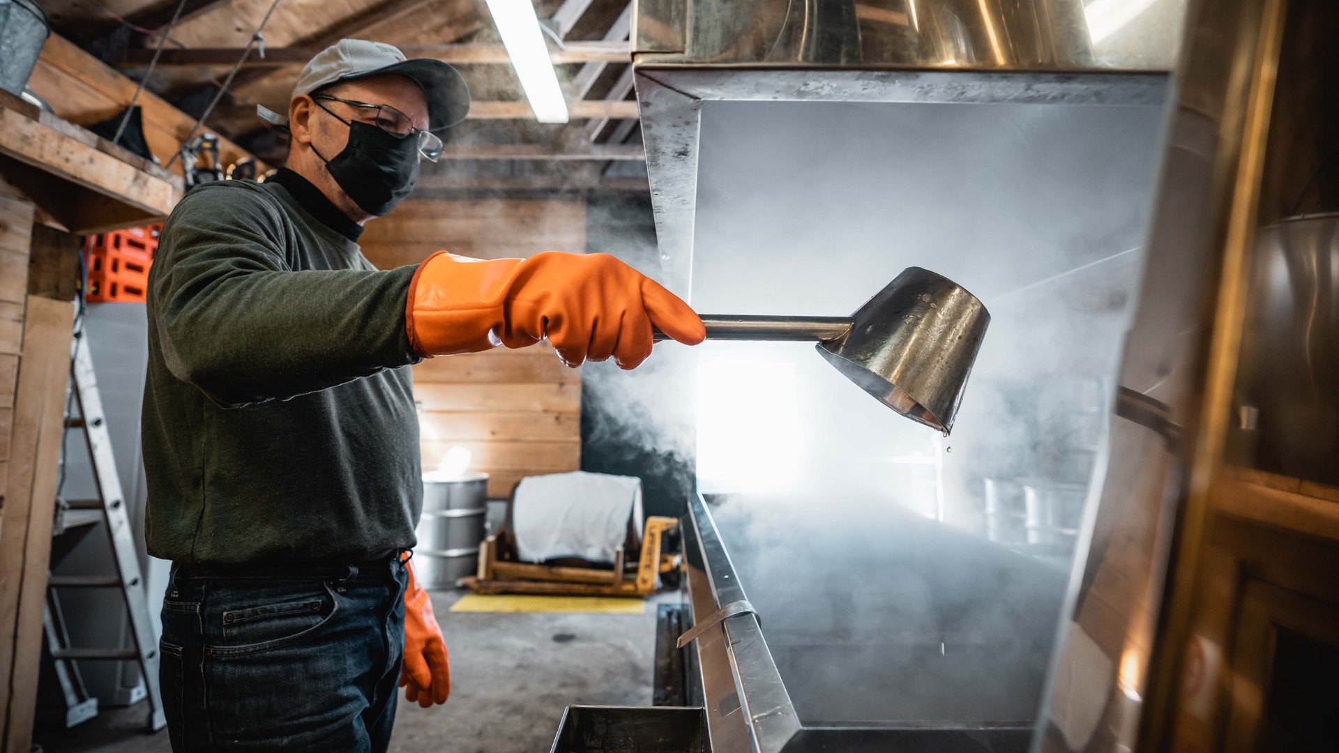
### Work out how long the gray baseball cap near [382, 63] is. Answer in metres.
0.286 metres.

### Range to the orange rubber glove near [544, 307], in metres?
0.595 metres from the camera.

